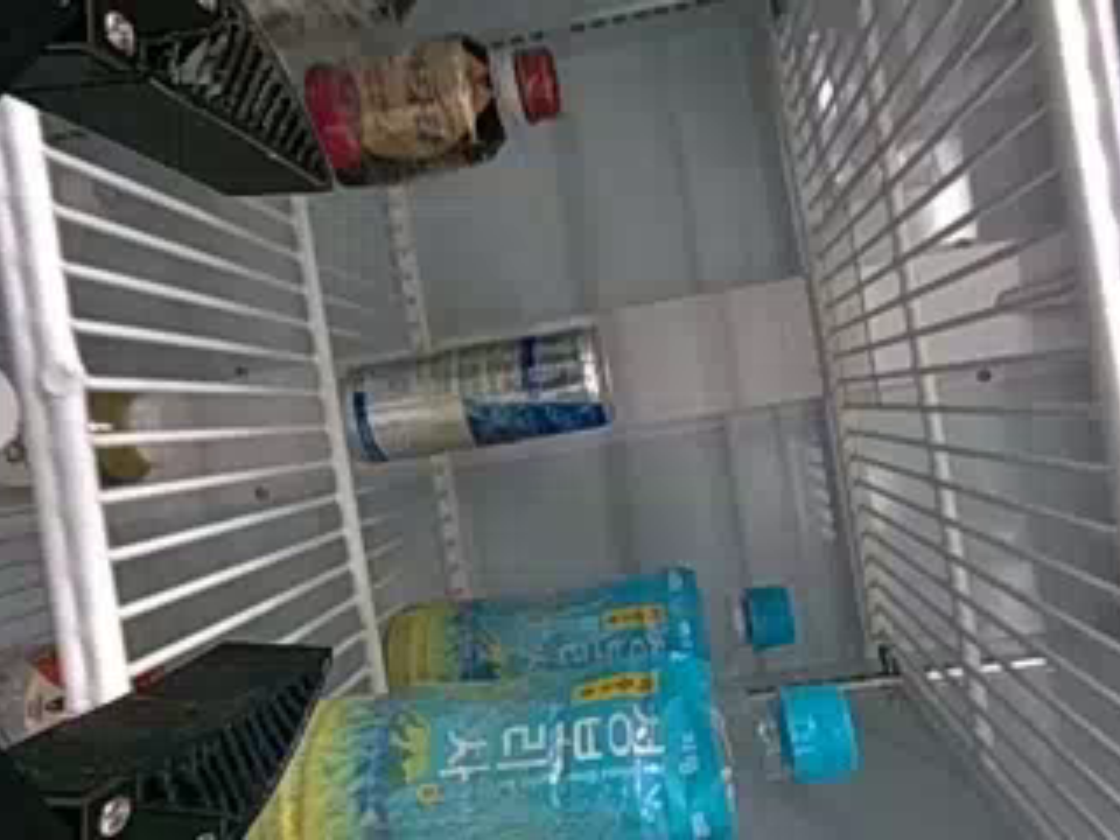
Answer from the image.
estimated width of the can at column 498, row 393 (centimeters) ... 4.9
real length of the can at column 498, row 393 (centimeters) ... 12.8
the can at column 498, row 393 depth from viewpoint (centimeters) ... 37.0
